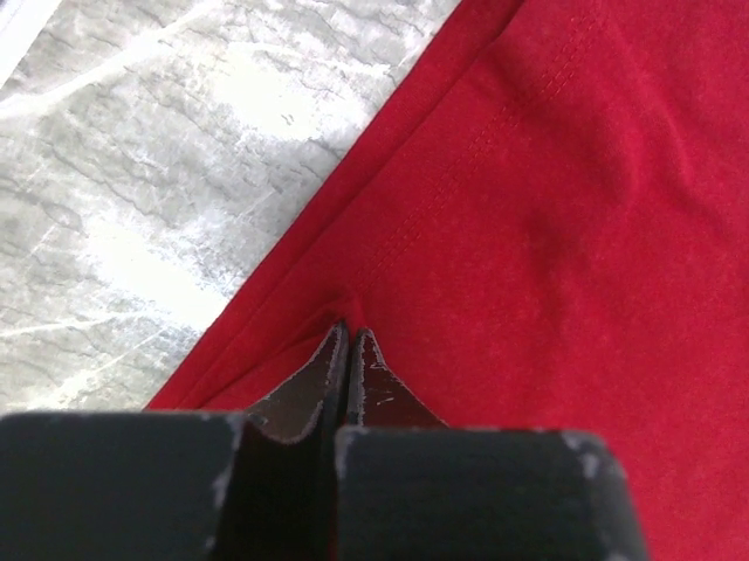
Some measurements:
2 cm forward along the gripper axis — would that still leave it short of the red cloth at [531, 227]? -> yes
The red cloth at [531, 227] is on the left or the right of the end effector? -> right
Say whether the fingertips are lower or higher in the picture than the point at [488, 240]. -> lower
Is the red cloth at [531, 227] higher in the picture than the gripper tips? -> yes
